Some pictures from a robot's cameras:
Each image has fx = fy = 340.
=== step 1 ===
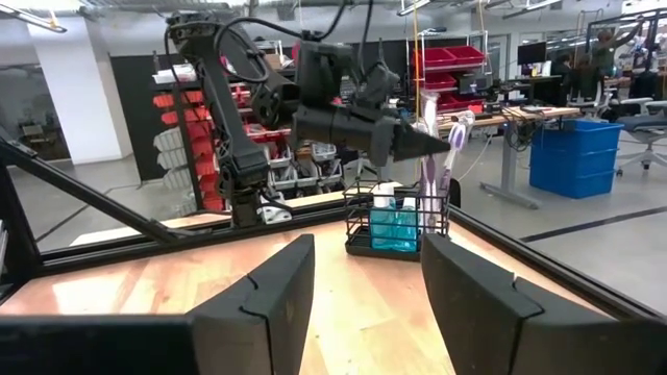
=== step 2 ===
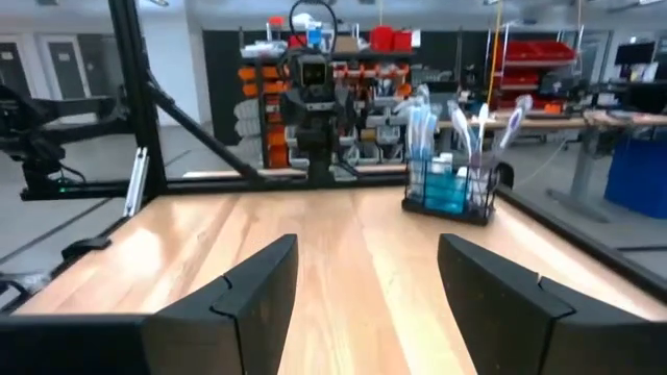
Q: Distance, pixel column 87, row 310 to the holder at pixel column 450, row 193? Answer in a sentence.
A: Taking depth into account, pixel column 87, row 310 and the holder at pixel column 450, row 193 are 1.8 ft apart.
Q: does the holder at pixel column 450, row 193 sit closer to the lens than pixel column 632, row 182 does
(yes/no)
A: yes
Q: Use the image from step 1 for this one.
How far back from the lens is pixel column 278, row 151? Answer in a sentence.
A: The scene depth at pixel column 278, row 151 is 7.7 ft.
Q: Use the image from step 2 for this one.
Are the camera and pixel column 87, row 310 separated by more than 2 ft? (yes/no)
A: no
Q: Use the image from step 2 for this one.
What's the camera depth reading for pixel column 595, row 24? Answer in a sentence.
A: The estimated depth of pixel column 595, row 24 from the camera is 16.0 ft.
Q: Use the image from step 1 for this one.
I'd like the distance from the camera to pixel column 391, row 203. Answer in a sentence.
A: The estimated depth of pixel column 391, row 203 from the camera is 1.6 ft.
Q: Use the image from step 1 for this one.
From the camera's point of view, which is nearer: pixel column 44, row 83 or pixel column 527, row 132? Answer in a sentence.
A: Weighing pixel column 44, row 83 against pixel column 527, row 132 for camera distance, the nearer is pixel column 527, row 132.
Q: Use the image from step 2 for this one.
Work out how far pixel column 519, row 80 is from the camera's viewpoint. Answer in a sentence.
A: Pixel column 519, row 80 appears at a camera distance of 16.1 ft.
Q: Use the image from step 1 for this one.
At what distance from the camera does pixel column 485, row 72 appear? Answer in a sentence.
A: From the lens, pixel column 485, row 72 is about 17.5 ft away.
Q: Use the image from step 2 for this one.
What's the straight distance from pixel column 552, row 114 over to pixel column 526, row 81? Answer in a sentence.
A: From pixel column 552, row 114 to pixel column 526, row 81 it is 9.3 ft.
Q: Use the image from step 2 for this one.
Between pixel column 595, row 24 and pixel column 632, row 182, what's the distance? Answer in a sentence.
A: Going straight from pixel column 595, row 24 to pixel column 632, row 182 covers 11.3 ft.
